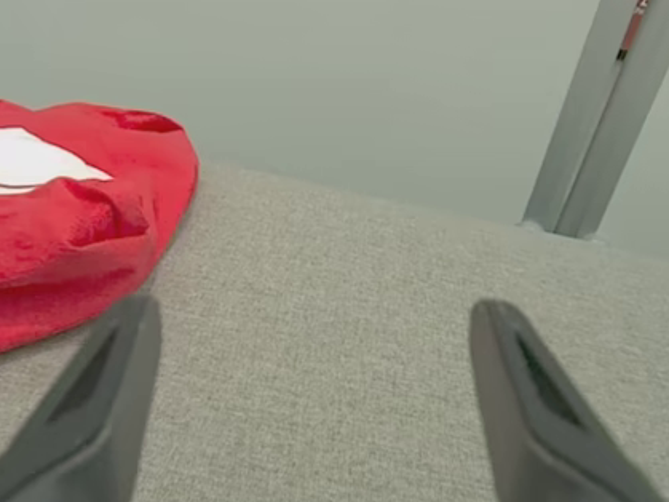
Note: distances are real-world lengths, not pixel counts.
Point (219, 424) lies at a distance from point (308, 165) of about 52.7 cm.
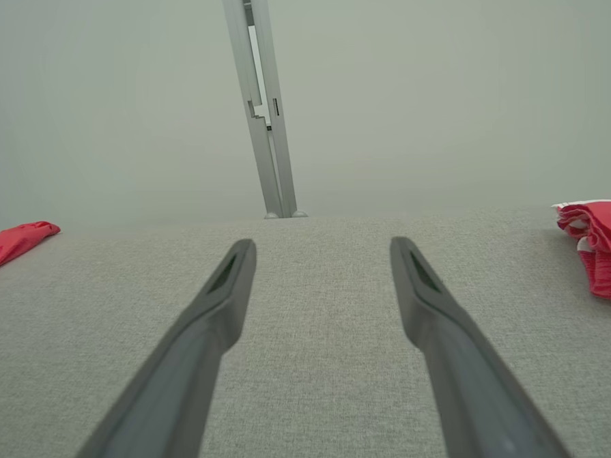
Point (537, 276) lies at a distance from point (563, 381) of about 11.8 cm.
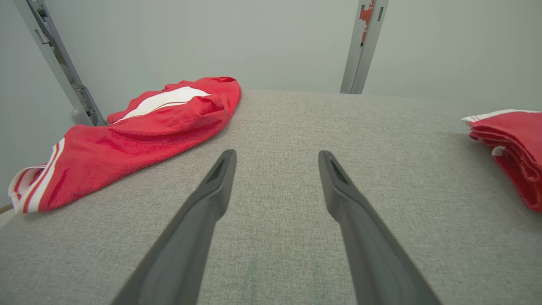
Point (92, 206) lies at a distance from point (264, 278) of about 18.3 cm.
